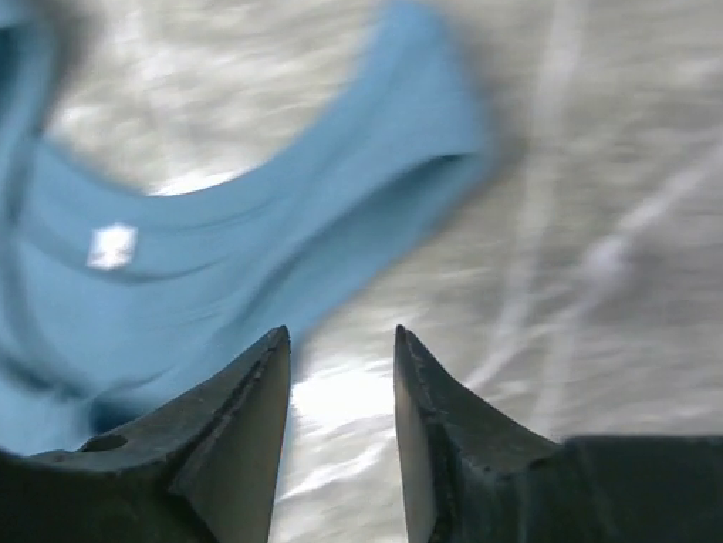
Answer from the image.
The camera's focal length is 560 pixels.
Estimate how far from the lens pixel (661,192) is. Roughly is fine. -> 19 centimeters
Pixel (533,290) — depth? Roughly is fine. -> 20 centimeters
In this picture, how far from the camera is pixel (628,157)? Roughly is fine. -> 19 centimeters
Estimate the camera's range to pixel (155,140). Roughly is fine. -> 23 centimeters
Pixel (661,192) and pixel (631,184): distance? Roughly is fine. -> 1 centimeter
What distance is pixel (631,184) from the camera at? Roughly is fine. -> 19 centimeters
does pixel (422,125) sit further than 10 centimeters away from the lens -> yep
